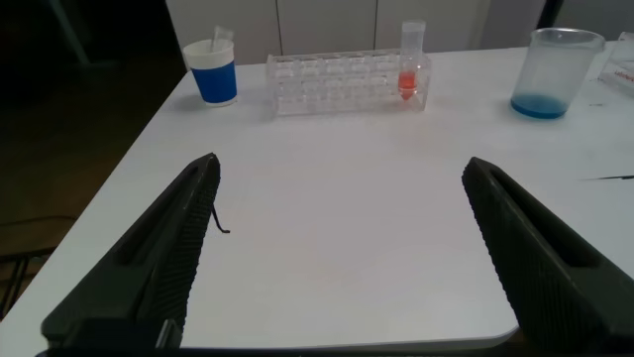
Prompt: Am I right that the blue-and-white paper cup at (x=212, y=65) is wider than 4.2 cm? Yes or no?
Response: Yes

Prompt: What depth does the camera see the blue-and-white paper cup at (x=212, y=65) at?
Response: About 48.9 cm

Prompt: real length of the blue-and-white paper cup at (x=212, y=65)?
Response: About 10.8 cm

